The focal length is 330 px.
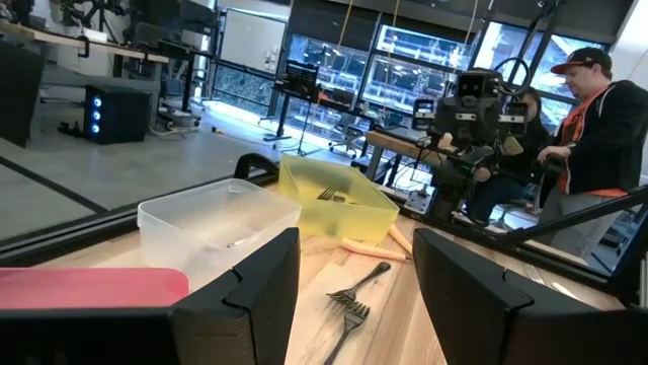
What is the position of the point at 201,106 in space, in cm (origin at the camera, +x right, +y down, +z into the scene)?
(-192.3, -120.6, 501.7)

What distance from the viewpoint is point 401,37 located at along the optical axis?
4310mm

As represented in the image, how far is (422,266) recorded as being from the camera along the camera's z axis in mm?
97

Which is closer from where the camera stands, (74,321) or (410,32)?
(74,321)

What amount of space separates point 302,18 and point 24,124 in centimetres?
352.9

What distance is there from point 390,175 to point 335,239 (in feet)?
8.15

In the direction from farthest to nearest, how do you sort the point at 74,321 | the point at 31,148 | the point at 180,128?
the point at 180,128 > the point at 31,148 > the point at 74,321

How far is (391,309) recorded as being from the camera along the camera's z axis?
41.1cm

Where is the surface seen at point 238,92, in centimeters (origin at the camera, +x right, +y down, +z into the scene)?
(-140.1, -146.3, 516.1)

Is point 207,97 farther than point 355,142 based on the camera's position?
Yes

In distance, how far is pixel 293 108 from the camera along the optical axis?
15.573 feet

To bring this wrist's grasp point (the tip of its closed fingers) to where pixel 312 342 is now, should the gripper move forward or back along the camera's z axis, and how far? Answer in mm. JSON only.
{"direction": "forward", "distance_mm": 217}

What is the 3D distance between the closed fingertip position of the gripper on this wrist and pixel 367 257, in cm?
42.9

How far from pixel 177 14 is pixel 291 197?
387.3cm

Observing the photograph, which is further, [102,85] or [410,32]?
[410,32]

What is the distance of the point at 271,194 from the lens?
19.56 inches

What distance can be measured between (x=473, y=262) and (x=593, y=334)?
3.6 cm

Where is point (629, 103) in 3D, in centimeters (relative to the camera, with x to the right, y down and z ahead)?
(145.1, -39.3, 156.1)

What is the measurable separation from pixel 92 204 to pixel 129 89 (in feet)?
4.69

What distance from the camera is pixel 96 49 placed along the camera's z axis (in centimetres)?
268.3

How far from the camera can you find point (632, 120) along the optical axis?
153.8 cm

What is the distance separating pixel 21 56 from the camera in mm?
2377

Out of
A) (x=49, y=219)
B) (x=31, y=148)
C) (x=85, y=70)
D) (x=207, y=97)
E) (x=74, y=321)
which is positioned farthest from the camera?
(x=207, y=97)

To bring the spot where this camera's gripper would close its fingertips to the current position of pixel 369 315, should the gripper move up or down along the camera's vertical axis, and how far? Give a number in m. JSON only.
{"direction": "down", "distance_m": 0.135}

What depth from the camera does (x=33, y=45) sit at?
2.47 meters

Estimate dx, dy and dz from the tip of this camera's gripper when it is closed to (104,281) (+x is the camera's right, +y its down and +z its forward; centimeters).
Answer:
(-18.4, 5.6, 14.4)

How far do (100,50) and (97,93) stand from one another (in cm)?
35.8
